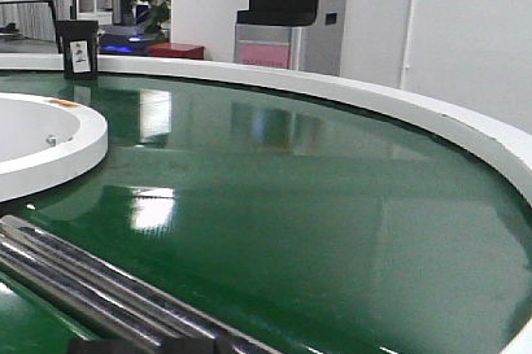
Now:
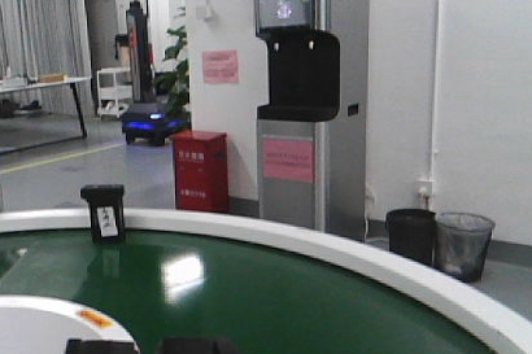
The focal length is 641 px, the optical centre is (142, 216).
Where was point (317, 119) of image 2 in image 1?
[295, 24]
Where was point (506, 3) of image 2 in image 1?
out of view
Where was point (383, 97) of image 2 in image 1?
[361, 9]
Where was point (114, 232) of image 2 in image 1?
[87, 69]
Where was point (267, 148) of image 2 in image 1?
[244, 54]
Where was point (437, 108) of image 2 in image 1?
[413, 20]
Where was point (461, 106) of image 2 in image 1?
[436, 18]
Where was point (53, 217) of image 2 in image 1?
[27, 58]
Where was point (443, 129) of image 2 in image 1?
[416, 41]
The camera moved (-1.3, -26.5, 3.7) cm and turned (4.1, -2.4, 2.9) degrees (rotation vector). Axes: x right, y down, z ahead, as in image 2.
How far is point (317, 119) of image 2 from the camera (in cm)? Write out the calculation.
Match in image 1: (295, 24)
Lens distortion: small
Corrected for the turn = (295, 24) rotated by (-4.1, 2.4, -2.9) degrees = (312, 63)
Shift in y = 63 − 119 = -56 px
Pixels from centre = 63 − 216 = -153 px
Depth = (focal length × move down − pixels from centre × move ahead) / shift = (641 × (-26.5) − (-153) × 3.7) / (-56) = (-16986.5 − (-566.1)) / (-56) = -16420.4 / (-56) = 293.2 cm
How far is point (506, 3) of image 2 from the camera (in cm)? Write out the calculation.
Match in image 1: out of view, so can't triangulate
Depth ≈ 265.8 cm
